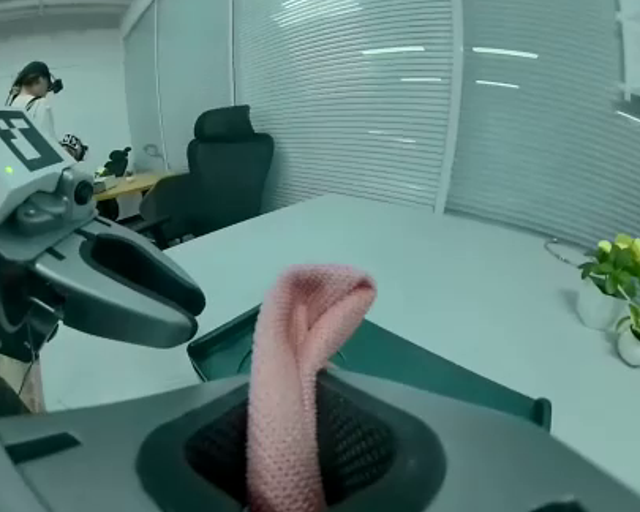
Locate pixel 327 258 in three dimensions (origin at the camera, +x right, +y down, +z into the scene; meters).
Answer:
(0.016, 0.005, 0.465)

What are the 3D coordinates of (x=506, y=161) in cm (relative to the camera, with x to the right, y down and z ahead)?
(57.7, -28.0, 60.8)

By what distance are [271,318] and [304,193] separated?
1.036 m

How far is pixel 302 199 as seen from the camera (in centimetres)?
109.8

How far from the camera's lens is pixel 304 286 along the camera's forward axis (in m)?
0.103

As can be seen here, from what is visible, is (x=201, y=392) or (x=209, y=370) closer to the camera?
(x=201, y=392)

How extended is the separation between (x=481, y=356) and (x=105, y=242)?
1.291 ft

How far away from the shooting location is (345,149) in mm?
888

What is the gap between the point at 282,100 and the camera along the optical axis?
3.077 feet

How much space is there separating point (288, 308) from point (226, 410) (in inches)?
1.78

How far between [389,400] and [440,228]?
25.81 inches

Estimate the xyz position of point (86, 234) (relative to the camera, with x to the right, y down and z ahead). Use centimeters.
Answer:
(-16.0, -1.3, 12.1)

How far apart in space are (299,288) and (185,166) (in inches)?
76.25

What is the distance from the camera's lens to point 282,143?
1.033 m

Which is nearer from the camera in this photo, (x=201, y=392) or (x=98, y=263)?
(x=201, y=392)

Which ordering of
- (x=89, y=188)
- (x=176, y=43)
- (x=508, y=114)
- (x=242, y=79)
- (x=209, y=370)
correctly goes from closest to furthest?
(x=89, y=188)
(x=209, y=370)
(x=508, y=114)
(x=242, y=79)
(x=176, y=43)

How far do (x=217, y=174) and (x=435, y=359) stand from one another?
1190mm

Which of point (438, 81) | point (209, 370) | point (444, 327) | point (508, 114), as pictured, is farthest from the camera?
point (438, 81)

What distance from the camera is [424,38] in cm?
56.7

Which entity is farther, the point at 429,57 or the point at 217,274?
the point at 429,57

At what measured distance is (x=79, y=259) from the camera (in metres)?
0.095

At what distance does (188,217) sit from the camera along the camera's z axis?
1.189 meters

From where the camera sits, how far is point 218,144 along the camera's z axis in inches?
41.03
